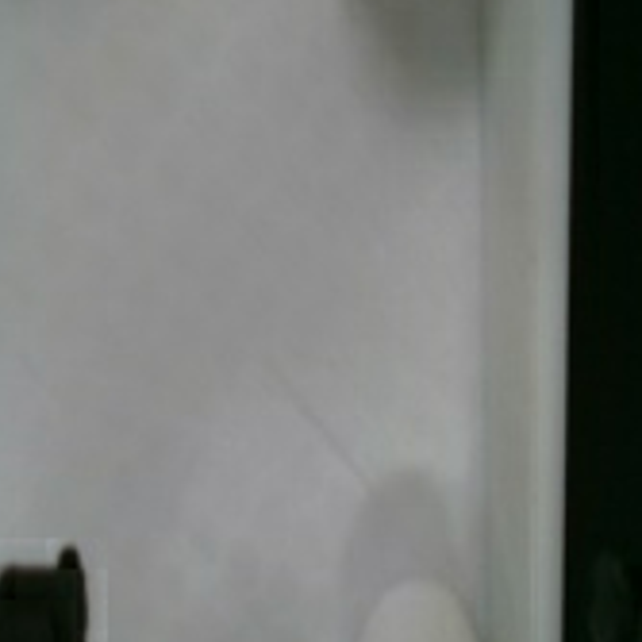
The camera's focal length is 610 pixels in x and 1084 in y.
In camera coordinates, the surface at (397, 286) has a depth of fourteen centimetres.
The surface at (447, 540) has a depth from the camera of fifteen centimetres.
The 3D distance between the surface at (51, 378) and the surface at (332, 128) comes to seven centimetres.
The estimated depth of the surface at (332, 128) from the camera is thirteen centimetres.
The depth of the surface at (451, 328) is fourteen centimetres.
